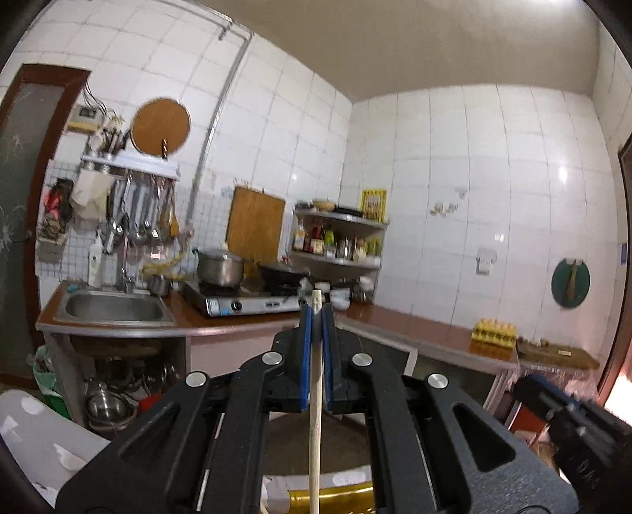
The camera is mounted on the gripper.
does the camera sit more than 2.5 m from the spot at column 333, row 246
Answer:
No.
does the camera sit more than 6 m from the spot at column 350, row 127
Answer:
No.
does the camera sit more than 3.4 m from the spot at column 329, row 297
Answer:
No.
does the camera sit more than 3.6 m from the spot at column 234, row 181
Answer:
No.
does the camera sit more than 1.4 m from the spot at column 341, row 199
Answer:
Yes.
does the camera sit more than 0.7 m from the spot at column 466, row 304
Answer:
Yes.
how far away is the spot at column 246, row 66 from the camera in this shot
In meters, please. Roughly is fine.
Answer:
1.3
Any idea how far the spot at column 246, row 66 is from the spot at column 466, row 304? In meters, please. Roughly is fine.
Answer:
2.3
